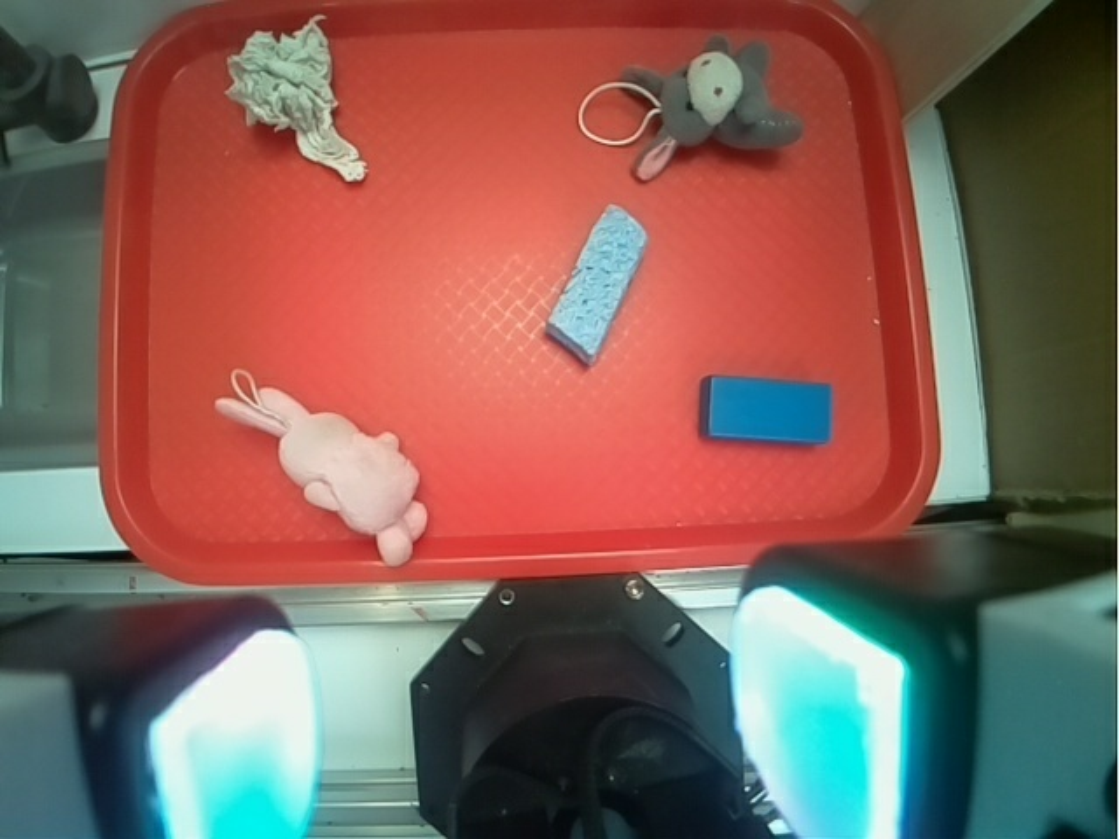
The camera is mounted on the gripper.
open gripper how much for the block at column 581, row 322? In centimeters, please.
2.6 cm
